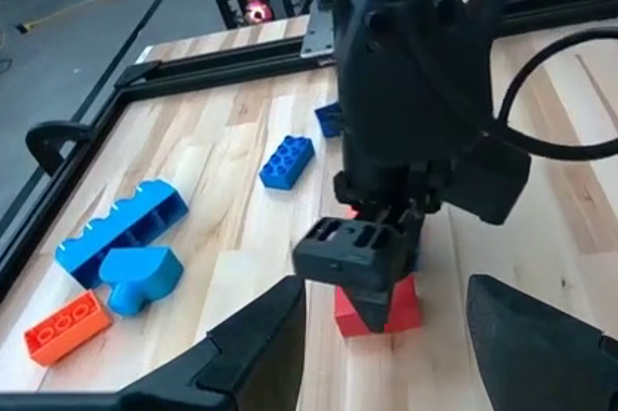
<question>Should the robot shift its gripper right or left to make more space between the gripper and the orange-red block at pixel 404,320?</question>
<answer>Left</answer>
<question>Down or up in the picture: which way must the orange-red block at pixel 404,320 go to end up at the blue block at pixel 145,213?</question>
<answer>Up</answer>
<question>Going by the picture alone, is the blue block at pixel 145,213 up or down from the orange block at pixel 65,330? One word.</question>
<answer>Up</answer>
<question>In image terms, is the needed movement of the blue block at pixel 145,213 to the left or to the right to align it with the gripper?</question>
<answer>Right</answer>
